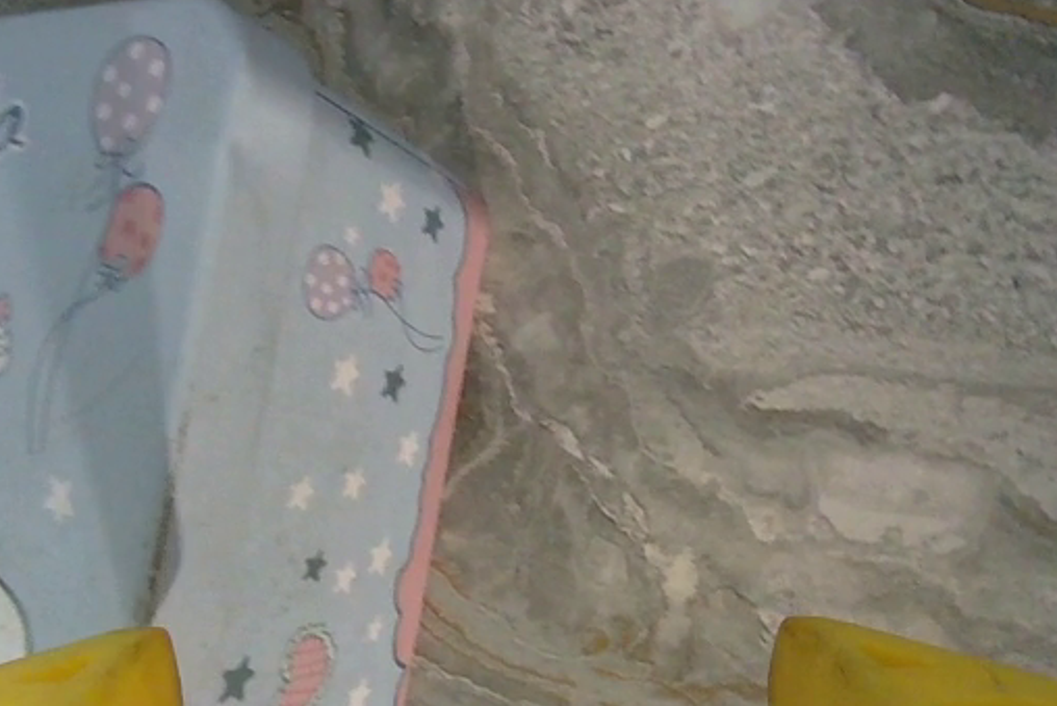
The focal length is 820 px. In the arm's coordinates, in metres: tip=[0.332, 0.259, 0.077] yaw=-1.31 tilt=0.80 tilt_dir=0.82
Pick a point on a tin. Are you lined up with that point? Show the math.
Tin: pixel (111, 377)
Where the gripper would land if lowered vertically: (635, 614)
Offset right in the picture ≈ -0.043 m
Offset up in the picture ≈ 0.035 m
Picture right, in the arm's axes = (cos(yaw), sin(yaw)) = (cos(-1.31), sin(-1.31)) = (0.258, -0.966)
Picture up, in the arm's axes = (-sin(yaw), cos(yaw)) = (0.966, 0.258)
Move = offset right × picture right + offset up × picture up = -0.043 × (0.258, -0.966) + 0.035 × (0.966, 0.258) = (0.023, 0.051) m
Target = tip + move = (0.332, 0.259) + (0.023, 0.051) = (0.355, 0.310) m
Length of the move = √(0.023² + 0.051²) = 0.056 m
Lined up (within 0.02 m)? 0.056 ≥ 0.02, so no
